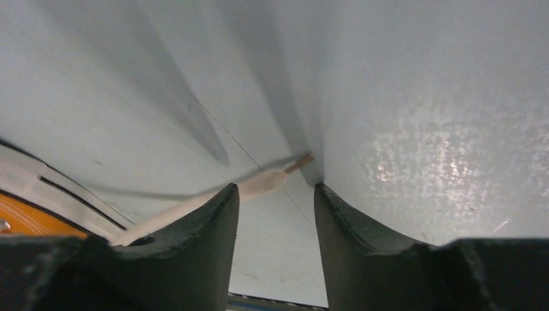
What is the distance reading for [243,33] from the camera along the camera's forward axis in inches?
3.57

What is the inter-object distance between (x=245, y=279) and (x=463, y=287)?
34.8 cm

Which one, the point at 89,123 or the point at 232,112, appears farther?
the point at 89,123

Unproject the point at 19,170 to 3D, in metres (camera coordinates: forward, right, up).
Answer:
(0.188, -0.175, -0.010)

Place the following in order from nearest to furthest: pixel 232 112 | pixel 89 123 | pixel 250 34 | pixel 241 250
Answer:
pixel 250 34
pixel 232 112
pixel 89 123
pixel 241 250

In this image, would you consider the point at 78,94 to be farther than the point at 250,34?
Yes

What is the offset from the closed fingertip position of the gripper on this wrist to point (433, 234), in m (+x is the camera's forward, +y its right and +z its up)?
(0.014, 0.093, -0.029)

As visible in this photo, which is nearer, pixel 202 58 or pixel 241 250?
pixel 202 58

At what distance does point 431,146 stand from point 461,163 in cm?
1.7

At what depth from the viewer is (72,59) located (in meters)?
0.117

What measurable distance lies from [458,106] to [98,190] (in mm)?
249

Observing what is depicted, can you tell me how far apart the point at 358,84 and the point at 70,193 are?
0.229 m

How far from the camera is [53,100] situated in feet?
0.468

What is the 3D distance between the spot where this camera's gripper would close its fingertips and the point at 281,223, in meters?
0.056

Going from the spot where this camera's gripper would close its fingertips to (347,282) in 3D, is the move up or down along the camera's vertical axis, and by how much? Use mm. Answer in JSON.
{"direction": "down", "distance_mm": 18}

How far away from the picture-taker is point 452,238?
0.162 metres

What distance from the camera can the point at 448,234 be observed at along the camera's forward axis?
0.525ft

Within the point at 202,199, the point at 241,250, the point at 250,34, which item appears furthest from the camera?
the point at 241,250

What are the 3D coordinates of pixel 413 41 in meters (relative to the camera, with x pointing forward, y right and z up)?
(0.081, 0.040, 0.034)

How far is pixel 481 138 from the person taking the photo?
0.103 metres

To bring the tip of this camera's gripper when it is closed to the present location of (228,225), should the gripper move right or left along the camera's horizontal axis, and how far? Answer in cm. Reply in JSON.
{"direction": "left", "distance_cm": 2.0}

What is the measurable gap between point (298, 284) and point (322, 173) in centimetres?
21.8

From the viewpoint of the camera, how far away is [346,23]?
81 mm

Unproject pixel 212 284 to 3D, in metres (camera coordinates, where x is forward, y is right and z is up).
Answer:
(0.091, -0.021, -0.042)

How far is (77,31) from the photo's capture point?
0.343 ft

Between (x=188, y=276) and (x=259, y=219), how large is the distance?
0.439 feet

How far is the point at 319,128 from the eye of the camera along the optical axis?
0.383 ft
